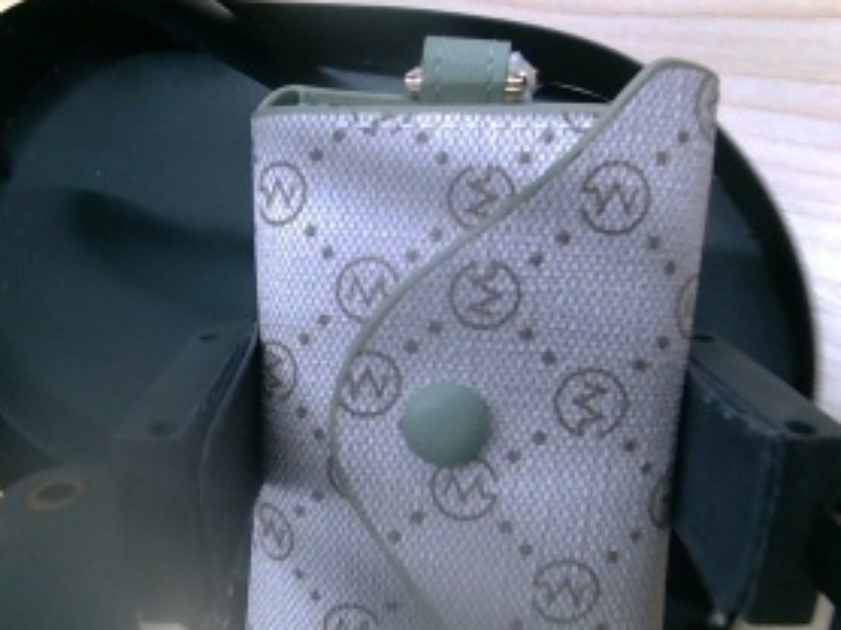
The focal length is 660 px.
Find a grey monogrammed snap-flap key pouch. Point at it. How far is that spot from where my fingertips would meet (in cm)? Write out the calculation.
Where the fingertips would meet: at (441, 361), depth ≈ 11.2 cm
Grey monogrammed snap-flap key pouch: at (482, 228), depth ≈ 7.3 cm
Ahead = object depth - fingertip depth = 7.3 - 11.2 = -3.9 cm
Right of the fingertips ≈ 0.2 cm
Down from the fingertips ≈ -1.7 cm
Straight-line distance = √(ahead² + right² + down²) = √((-3.9)² + 0.2² + (-1.7)²) = 4.3 cm
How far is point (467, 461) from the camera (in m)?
0.08
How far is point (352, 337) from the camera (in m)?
0.08
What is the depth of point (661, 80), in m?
0.07
